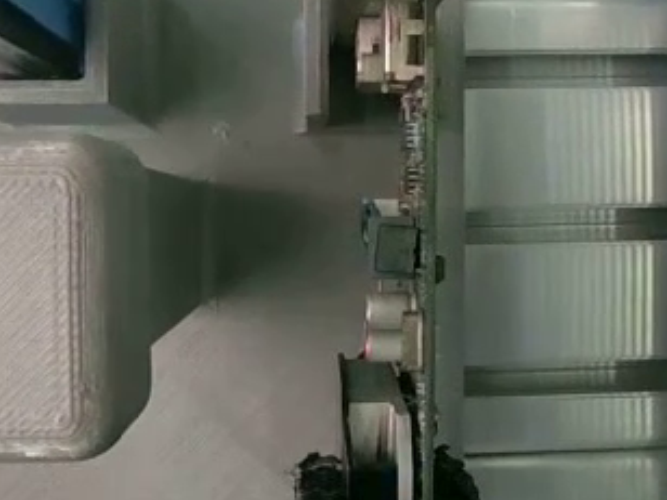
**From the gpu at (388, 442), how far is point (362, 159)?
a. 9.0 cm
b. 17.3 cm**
a. 9.0 cm

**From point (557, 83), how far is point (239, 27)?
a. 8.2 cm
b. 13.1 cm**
a. 8.2 cm

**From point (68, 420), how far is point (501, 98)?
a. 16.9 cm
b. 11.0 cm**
a. 16.9 cm

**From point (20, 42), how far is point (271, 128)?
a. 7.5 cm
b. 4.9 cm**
a. 7.5 cm

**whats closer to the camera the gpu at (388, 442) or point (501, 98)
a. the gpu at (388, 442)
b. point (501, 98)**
a. the gpu at (388, 442)

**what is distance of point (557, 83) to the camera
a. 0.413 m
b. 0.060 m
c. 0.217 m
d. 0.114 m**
c. 0.217 m

